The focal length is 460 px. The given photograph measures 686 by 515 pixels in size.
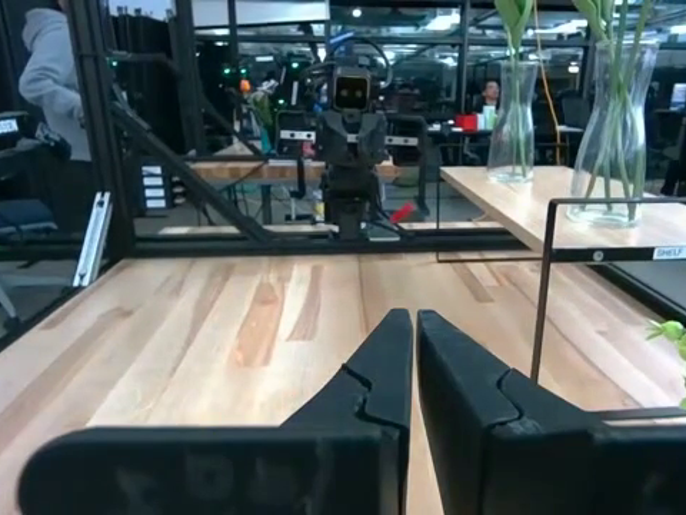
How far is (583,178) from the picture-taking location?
375mm

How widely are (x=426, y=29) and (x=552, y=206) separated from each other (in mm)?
4725

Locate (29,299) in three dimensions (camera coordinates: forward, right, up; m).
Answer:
(0.653, -0.420, -0.057)

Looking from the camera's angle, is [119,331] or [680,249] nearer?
[680,249]

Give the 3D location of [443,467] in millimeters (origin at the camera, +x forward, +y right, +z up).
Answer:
(80, 18, -37)

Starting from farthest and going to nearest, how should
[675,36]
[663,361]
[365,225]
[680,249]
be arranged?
1. [675,36]
2. [365,225]
3. [663,361]
4. [680,249]

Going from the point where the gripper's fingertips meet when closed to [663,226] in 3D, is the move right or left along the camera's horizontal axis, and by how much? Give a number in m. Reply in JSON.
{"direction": "right", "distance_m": 0.233}

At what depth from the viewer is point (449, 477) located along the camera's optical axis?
0.252 ft

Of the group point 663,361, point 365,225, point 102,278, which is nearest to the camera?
point 663,361

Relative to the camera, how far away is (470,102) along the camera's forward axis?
4.433m

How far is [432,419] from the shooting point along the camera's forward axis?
8.7 centimetres

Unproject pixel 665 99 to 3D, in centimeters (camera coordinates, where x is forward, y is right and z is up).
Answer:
(391.3, 290.0, 142.1)

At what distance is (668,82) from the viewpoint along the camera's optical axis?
154.25 inches

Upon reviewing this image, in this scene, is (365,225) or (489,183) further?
(365,225)

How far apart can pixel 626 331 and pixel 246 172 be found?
4.670 ft

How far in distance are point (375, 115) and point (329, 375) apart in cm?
31.9

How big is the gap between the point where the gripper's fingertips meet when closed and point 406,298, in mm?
491

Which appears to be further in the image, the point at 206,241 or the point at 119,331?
the point at 206,241

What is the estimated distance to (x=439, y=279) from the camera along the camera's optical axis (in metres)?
0.648

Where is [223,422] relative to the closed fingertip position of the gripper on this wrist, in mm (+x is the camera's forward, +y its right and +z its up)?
(273, -114, -115)

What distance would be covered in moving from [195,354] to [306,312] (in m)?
0.139

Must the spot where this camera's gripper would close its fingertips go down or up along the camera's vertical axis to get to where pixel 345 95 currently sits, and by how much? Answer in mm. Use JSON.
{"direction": "up", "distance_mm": 224}

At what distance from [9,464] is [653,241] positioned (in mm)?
493

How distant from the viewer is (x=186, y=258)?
75.5 centimetres

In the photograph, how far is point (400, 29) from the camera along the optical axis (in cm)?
449.3

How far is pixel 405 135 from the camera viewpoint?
601mm

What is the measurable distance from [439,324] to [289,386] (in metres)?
0.351
